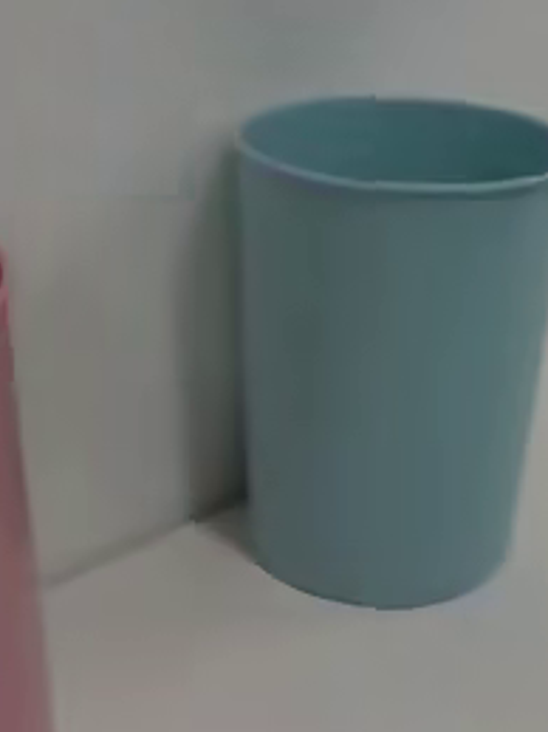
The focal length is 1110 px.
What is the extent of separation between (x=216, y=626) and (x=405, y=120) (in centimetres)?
27.7

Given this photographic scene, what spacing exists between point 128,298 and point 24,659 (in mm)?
207

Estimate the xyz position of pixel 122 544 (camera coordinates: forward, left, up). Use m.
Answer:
(0.614, 0.084, -0.099)

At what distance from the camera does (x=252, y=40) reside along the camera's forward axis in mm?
552

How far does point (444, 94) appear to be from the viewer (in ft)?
2.151

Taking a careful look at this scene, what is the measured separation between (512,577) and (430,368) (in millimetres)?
157

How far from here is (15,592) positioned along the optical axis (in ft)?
1.295

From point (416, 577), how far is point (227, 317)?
168 millimetres

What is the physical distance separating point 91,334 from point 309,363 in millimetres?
109

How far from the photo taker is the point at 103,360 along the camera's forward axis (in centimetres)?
55.9

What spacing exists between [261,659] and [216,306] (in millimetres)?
184

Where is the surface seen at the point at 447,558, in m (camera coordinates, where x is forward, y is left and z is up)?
(0.557, -0.089, -0.098)

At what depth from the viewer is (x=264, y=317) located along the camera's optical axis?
53.1cm

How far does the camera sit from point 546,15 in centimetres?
69.1

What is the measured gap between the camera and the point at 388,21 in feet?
1.989

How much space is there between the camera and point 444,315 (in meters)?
0.498

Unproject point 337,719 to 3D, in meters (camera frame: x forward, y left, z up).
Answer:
(0.497, -0.029, -0.164)

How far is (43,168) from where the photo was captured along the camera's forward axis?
1.652 feet
